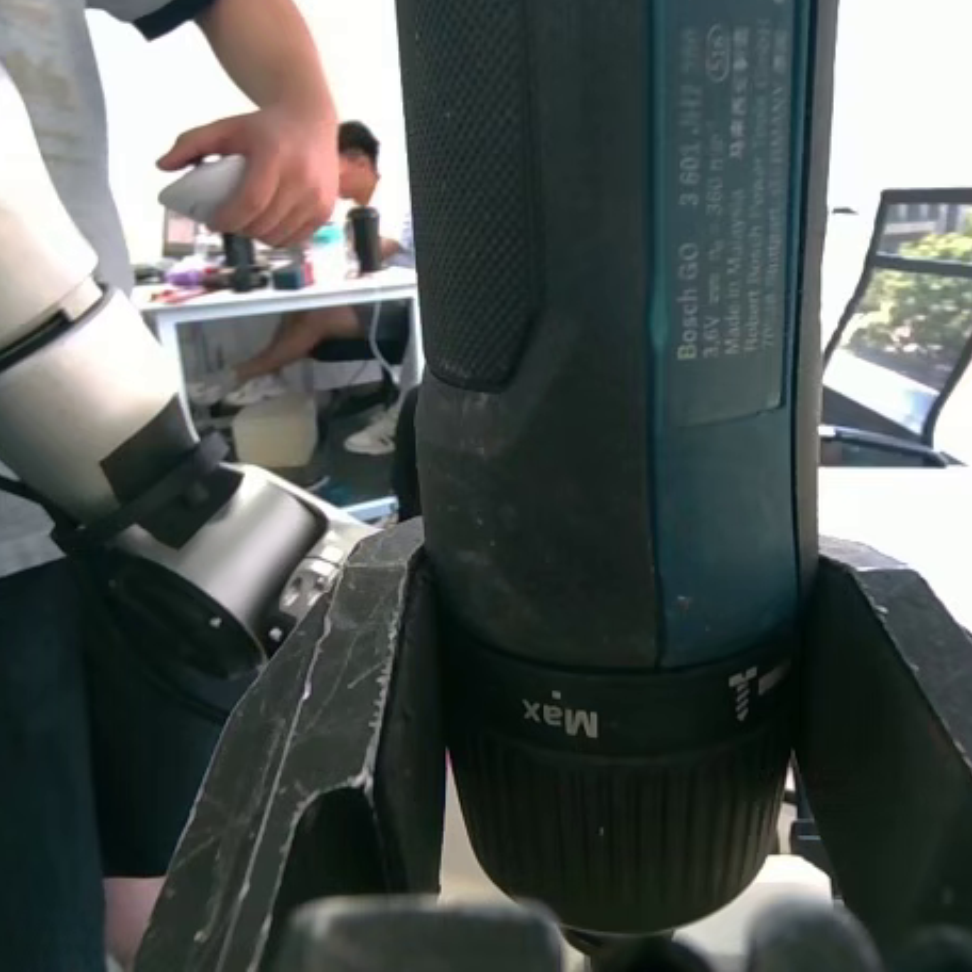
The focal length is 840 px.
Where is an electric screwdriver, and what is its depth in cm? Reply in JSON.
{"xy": [617, 107], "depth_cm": 5.9}
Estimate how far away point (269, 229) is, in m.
0.572
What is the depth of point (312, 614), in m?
0.075
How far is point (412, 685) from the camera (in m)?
0.071
